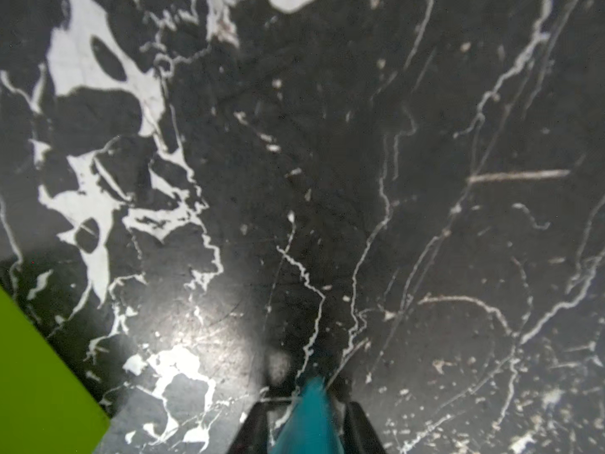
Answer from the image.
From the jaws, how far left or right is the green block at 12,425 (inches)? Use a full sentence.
Centering the tool tip on the green block at 12,425 calls for a sideways translation of 3.1 in left.
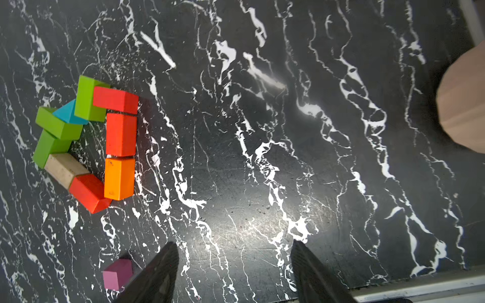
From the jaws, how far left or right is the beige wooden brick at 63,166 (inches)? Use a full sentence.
Centering the tool tip on the beige wooden brick at 63,166 calls for a sideways translation of 11.6 in left.
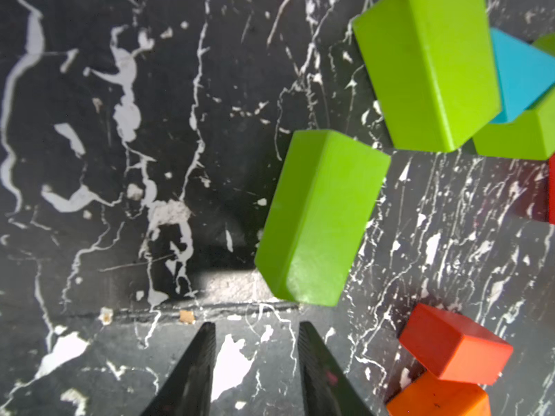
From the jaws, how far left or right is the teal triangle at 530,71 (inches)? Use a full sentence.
Centering the tool tip on the teal triangle at 530,71 calls for a sideways translation of 4.2 in right.
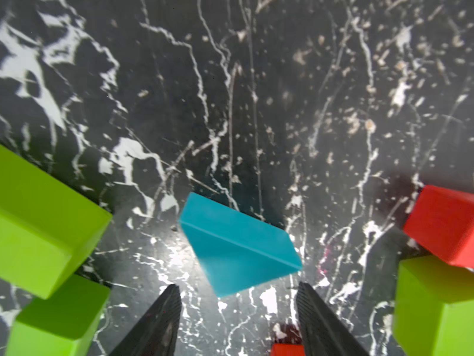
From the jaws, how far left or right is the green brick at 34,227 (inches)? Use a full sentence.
Centering the tool tip on the green brick at 34,227 calls for a sideways translation of 3.1 in left.
